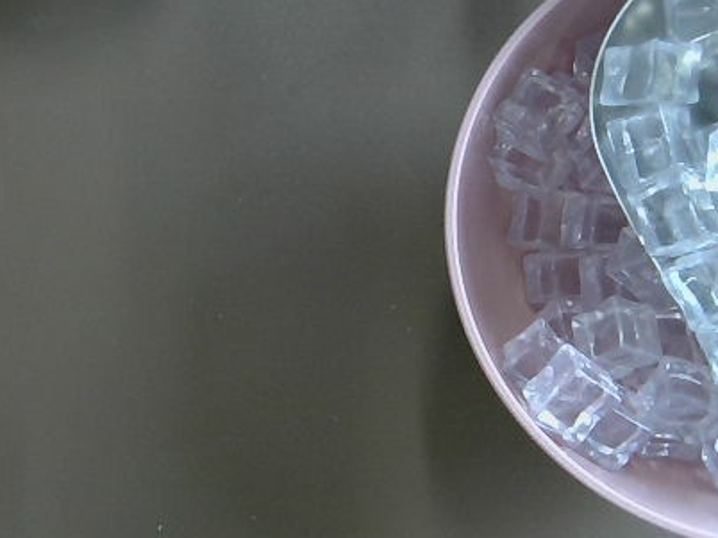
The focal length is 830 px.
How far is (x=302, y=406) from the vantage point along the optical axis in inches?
13.93

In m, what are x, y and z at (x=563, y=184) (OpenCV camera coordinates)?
(0.077, -0.032, 0.320)

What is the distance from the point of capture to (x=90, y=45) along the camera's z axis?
14.94 inches

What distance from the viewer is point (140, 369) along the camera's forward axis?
0.356 meters

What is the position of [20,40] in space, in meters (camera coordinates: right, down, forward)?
(-0.159, -0.108, 0.380)

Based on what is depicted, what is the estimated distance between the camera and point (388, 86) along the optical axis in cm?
37.6

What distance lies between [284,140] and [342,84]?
3.6 centimetres

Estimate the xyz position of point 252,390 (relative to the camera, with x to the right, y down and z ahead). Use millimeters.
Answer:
(-46, 53, 355)

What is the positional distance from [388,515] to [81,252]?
6.97 inches

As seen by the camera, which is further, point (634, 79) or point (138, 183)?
point (138, 183)

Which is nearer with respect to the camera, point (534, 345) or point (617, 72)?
point (617, 72)

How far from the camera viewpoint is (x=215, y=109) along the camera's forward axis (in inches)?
14.75

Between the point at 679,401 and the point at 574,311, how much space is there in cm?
4.9

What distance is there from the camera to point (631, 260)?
0.989 ft

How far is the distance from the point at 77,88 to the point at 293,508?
0.214m

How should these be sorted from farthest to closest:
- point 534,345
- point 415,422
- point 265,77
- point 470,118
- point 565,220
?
point 265,77
point 415,422
point 565,220
point 534,345
point 470,118

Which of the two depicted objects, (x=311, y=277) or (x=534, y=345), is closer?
(x=534, y=345)

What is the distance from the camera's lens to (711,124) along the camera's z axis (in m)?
0.281

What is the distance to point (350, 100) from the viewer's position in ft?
1.231

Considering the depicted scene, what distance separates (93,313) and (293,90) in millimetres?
135

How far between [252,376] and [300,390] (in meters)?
0.022

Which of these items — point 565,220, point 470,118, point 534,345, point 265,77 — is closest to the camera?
point 470,118

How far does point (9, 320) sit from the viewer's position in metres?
0.359
